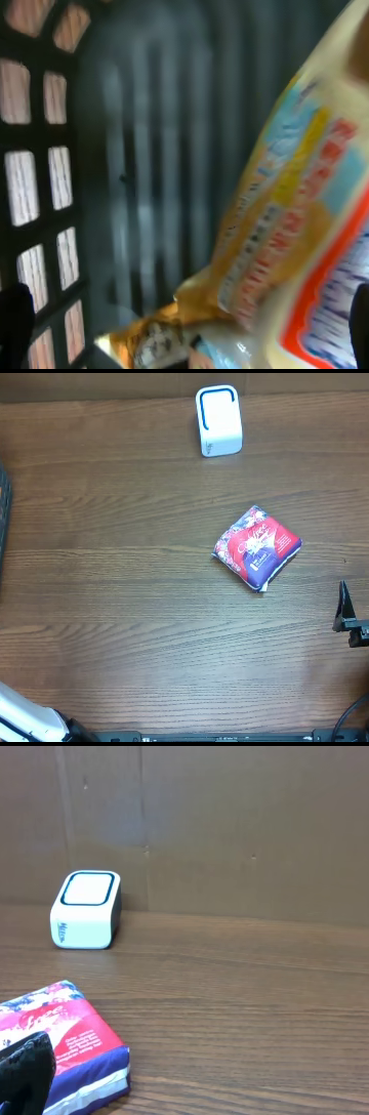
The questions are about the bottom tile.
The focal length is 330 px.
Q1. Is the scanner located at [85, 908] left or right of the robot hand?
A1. left

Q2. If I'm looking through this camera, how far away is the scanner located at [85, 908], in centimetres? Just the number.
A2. 49.4

